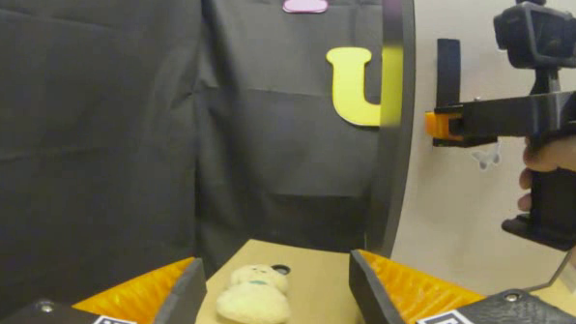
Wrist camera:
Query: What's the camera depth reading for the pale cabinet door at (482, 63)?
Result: About 34.5 cm.
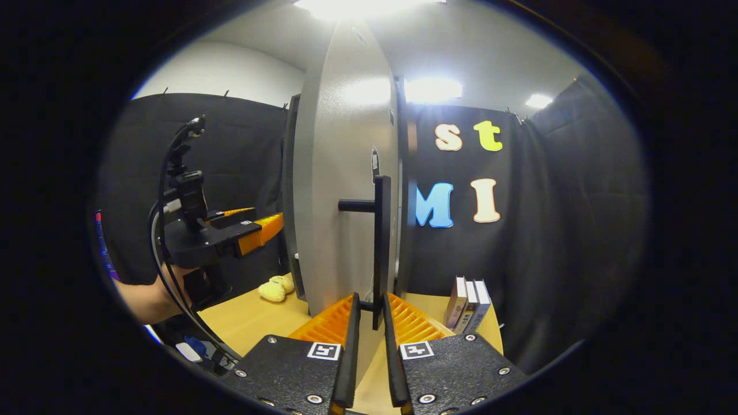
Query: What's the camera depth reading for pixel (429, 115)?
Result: About 106.0 cm.
